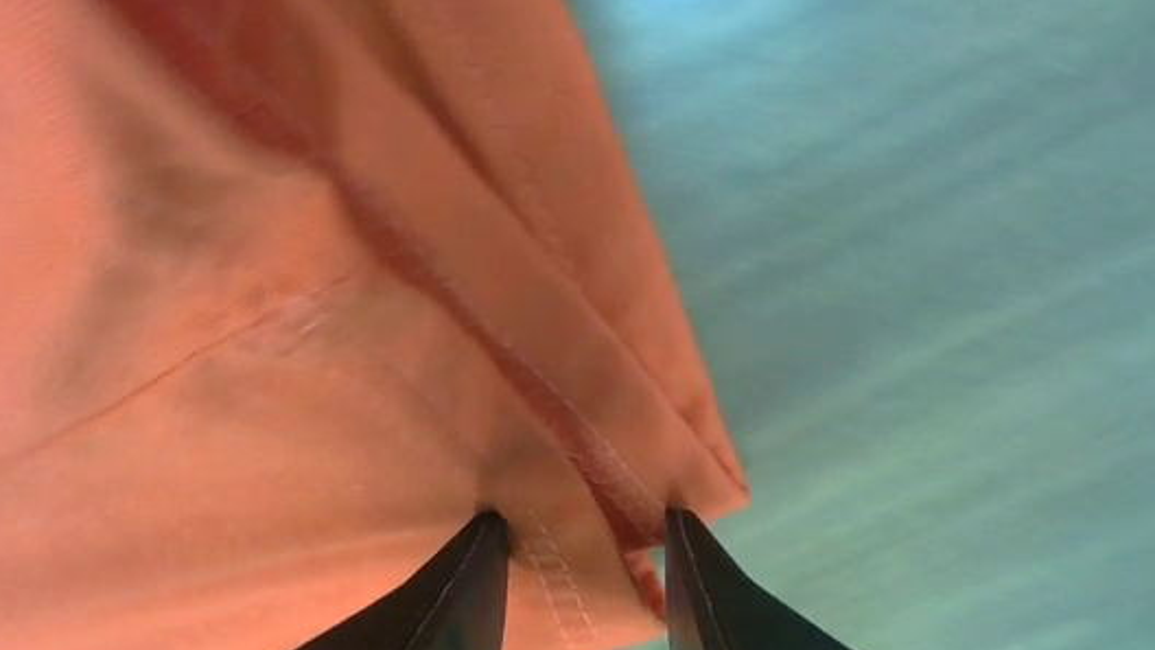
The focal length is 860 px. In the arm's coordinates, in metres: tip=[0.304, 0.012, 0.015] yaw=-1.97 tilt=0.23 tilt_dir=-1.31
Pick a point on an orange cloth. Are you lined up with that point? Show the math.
Orange cloth: at (294, 281)
Going straight down, the gripper lands at: (583, 531)
Gap right in the image ≈ -0.036 m
Gap up in the image ≈ 0.053 m
Image right, in the arm's axes = (cos(yaw), sin(yaw)) = (cos(-1.97), sin(-1.97)) = (-0.389, -0.921)
Image up, in the arm's axes = (-sin(yaw), cos(yaw)) = (0.921, -0.389)
Move = gap right × image right + gap up × image up = -0.036 × (-0.389, -0.921) + 0.053 × (0.921, -0.389) = (0.063, 0.013) m
New position = tip + move = (0.304, 0.012) + (0.063, 0.013) = (0.367, 0.025) m
Distance to move = √(0.063² + 0.013²) = 0.064 m
Lined up (within 0.02 m)? 0.064 ≥ 0.02, so no
